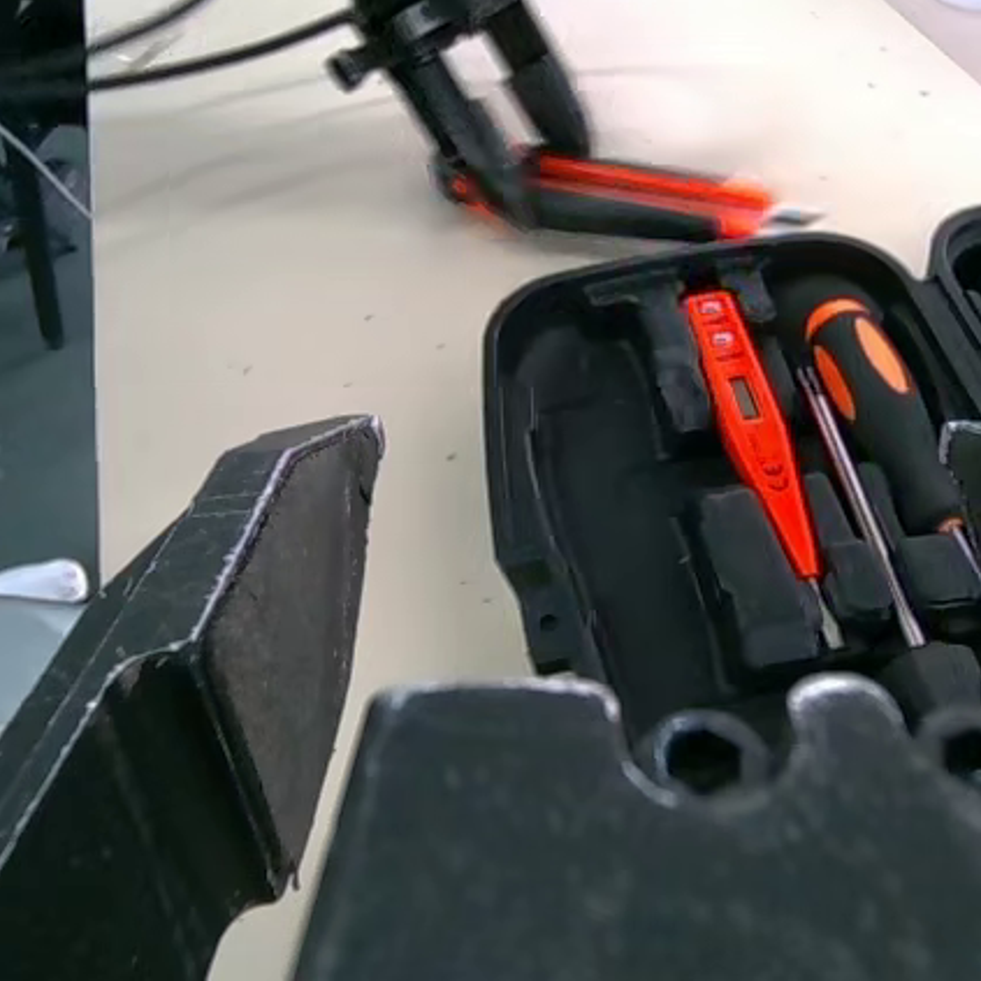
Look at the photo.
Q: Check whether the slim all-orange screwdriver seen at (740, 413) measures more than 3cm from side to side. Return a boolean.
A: false
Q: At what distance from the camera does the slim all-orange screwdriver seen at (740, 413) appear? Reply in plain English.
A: The camera is separated from the slim all-orange screwdriver seen at (740, 413) by 27cm.
